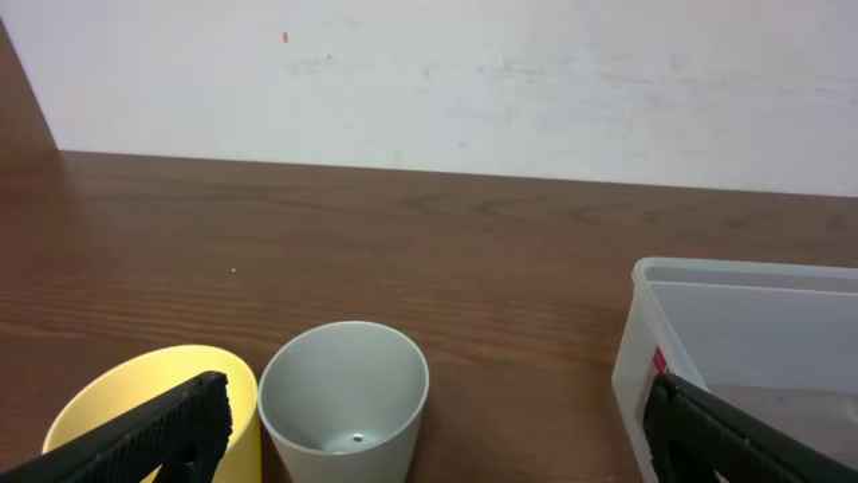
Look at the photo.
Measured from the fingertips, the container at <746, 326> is 29.1 cm away.
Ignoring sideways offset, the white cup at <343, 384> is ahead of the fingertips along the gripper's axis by 12.0 cm.
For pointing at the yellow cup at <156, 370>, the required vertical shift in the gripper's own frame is down.
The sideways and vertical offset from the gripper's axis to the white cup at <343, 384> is 5.3 cm left and 11.1 cm down.
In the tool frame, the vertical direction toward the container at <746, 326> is down.
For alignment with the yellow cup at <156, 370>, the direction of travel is left.
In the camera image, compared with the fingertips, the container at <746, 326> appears higher.
